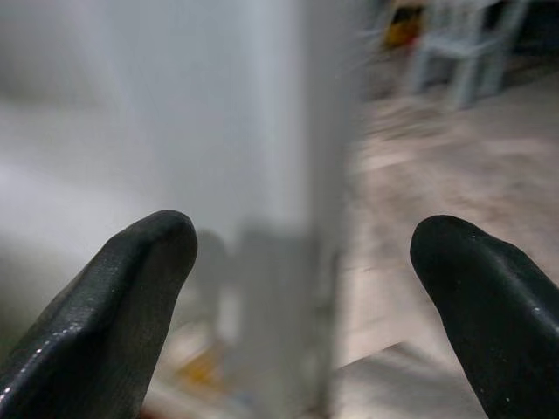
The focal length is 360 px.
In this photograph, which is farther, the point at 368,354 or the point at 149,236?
the point at 368,354

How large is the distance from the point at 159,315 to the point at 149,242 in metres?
0.02

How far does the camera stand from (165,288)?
0.08 metres

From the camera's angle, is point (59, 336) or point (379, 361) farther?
point (379, 361)

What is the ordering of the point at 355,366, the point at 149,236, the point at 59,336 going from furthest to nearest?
1. the point at 355,366
2. the point at 149,236
3. the point at 59,336

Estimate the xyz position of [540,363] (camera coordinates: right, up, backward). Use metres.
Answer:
(0.044, -0.026, -0.060)

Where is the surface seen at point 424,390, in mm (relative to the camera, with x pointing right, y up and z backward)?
(323, -409, -797)

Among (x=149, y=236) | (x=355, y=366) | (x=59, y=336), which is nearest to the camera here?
(x=59, y=336)

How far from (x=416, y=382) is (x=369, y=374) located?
10.7 cm

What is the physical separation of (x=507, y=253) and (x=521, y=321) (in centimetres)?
1.3

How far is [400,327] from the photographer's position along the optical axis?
84.9cm

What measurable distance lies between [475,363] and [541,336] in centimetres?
2.0

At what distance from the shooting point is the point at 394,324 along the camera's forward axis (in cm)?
85.1

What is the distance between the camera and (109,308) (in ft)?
0.20

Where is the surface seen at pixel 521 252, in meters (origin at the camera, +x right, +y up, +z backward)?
(0.048, -0.009, -0.070)

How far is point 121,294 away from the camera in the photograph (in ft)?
0.20

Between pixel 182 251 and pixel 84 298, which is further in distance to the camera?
pixel 182 251

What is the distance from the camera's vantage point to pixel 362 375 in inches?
31.99

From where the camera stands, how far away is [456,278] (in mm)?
82

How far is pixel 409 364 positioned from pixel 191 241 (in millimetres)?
861

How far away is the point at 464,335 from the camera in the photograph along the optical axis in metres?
0.08

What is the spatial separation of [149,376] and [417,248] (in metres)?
0.07

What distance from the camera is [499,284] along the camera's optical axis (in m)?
0.07
